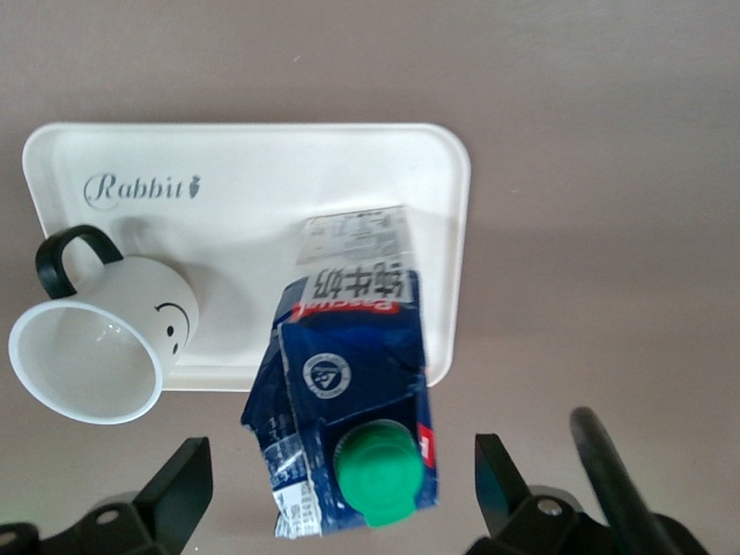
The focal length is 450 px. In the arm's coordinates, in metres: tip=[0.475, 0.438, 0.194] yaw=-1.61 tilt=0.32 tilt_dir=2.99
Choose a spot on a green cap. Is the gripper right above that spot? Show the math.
Green cap: pixel (378, 467)
Where the gripper would land: (343, 442)
Offset right in the picture ≈ 0.014 m
Offset up in the picture ≈ 0.000 m
Picture right, in the arm's axes = (cos(yaw), sin(yaw)) = (cos(-1.61), sin(-1.61)) = (-0.039, -0.999)
Picture up, in the arm's axes = (-sin(yaw), cos(yaw)) = (0.999, -0.039)
Move = offset right × picture right + offset up × picture up = 0.014 × (-0.039, -0.999) + 0.000 × (0.999, -0.039) = (-0.001, -0.014) m
Target = tip + move = (0.475, 0.438) + (-0.001, -0.014) = (0.474, 0.424) m
Distance to move = √((-0.001)² + (-0.014)²) = 0.014 m
Lined up (within 0.02 m)? 0.014 < 0.02, so yes
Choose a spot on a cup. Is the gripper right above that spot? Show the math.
Cup: pixel (94, 352)
Where the gripper would land: (343, 442)
Offset right in the picture ≈ -0.188 m
Offset up in the picture ≈ -0.053 m (measured in the arm's xy plane; from this camera angle, the point appears above the landing spot)
Picture right, in the arm's axes = (cos(yaw), sin(yaw)) = (cos(-1.61), sin(-1.61)) = (-0.039, -0.999)
Picture up, in the arm's axes = (-sin(yaw), cos(yaw)) = (0.999, -0.039)
Move = offset right × picture right + offset up × picture up = -0.188 × (-0.039, -0.999) + (-0.053) × (0.999, -0.039) = (-0.046, 0.190) m
Target = tip + move = (0.475, 0.438) + (-0.046, 0.190) = (0.429, 0.628) m
Distance to move = √((-0.046)² + 0.190²) = 0.195 m
Lined up (within 0.02 m)? 0.195 ≥ 0.02, so no
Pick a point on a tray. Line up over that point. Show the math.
Tray: pixel (214, 201)
Where the gripper would land: (343, 442)
Offset right in the picture ≈ -0.108 m
Offset up in the picture ≈ 0.039 m
Picture right, in the arm's axes = (cos(yaw), sin(yaw)) = (cos(-1.61), sin(-1.61)) = (-0.039, -0.999)
Picture up, in the arm's axes = (-sin(yaw), cos(yaw)) = (0.999, -0.039)
Move = offset right × picture right + offset up × picture up = -0.108 × (-0.039, -0.999) + 0.039 × (0.999, -0.039) = (0.043, 0.106) m
Target = tip + move = (0.475, 0.438) + (0.043, 0.106) = (0.518, 0.544) m
Distance to move = √(0.043² + 0.106²) = 0.114 m
Lined up already (within 0.02 m)? 0.114 ≥ 0.02, so no
